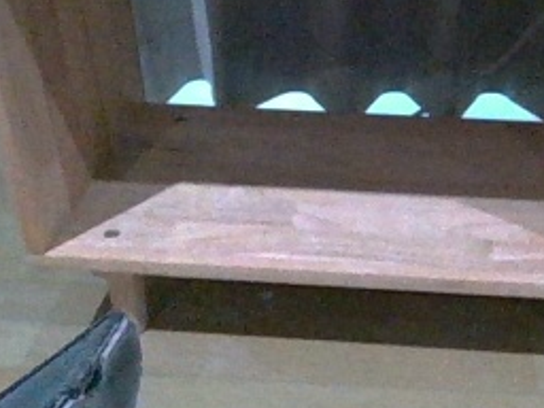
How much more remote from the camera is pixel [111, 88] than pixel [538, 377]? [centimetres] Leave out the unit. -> 12.8
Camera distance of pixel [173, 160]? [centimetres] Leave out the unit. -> 91.8
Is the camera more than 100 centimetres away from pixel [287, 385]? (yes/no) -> no
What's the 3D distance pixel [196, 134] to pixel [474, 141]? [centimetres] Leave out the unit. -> 30.7
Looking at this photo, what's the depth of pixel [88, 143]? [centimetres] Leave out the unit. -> 86.4
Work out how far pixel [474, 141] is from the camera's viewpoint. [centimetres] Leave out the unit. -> 91.1
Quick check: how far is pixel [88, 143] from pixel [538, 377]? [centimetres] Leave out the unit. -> 48.9
